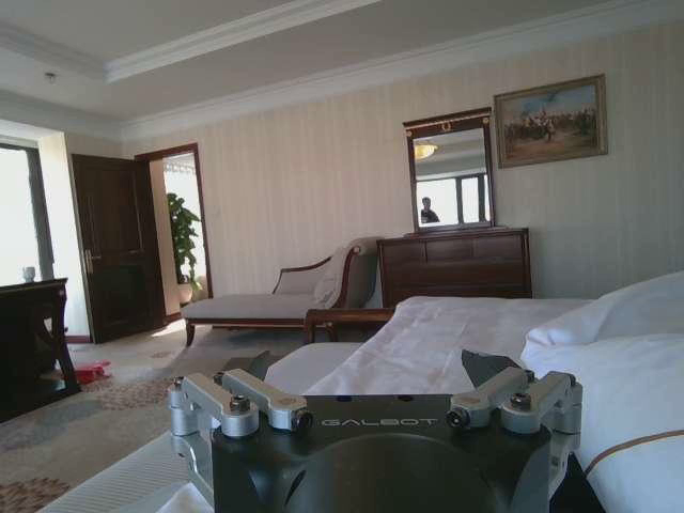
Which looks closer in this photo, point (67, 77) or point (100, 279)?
point (67, 77)

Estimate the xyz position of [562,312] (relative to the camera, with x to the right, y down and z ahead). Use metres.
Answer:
(0.723, 0.166, 1.384)

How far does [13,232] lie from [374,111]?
162.48 inches

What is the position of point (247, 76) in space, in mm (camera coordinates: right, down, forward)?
(-879, -1701, 3832)

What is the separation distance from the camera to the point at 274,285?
4404mm

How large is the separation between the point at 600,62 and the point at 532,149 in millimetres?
765

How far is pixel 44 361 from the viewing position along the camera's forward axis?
2854mm

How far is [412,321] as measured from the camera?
1.508 metres

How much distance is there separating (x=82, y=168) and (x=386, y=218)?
3.197m

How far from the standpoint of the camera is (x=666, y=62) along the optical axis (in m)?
3.024

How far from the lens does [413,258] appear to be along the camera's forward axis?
3.368 meters

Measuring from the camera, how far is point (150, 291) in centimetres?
492.2

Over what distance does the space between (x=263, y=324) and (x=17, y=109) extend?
9.836 feet

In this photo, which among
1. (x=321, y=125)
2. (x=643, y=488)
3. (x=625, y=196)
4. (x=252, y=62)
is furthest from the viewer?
(x=321, y=125)

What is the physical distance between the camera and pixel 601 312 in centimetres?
64.0

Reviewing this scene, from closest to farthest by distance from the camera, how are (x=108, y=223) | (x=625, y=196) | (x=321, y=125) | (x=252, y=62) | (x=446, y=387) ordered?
1. (x=446, y=387)
2. (x=625, y=196)
3. (x=252, y=62)
4. (x=321, y=125)
5. (x=108, y=223)

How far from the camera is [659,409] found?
0.358 meters

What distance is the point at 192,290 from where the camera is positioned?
5.953 metres

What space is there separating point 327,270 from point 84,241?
8.576 feet

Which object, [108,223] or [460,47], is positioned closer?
[460,47]

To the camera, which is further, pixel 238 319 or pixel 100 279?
pixel 100 279

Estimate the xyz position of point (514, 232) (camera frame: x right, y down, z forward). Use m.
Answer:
(1.248, -0.219, 3.068)

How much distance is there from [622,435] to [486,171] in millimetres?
3400
